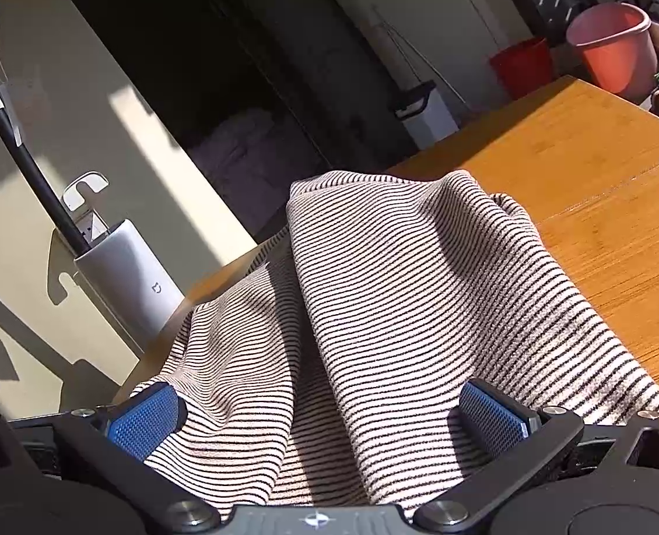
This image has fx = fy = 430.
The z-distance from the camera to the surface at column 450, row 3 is 188.5 centimetres.
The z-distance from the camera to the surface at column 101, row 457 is 6.7 centimetres.
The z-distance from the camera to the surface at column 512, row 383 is 12.6 centimetres.
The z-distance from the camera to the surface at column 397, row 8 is 199.1 centimetres.
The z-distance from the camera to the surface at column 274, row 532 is 5.1 centimetres.
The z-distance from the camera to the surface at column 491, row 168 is 32.4 centimetres.
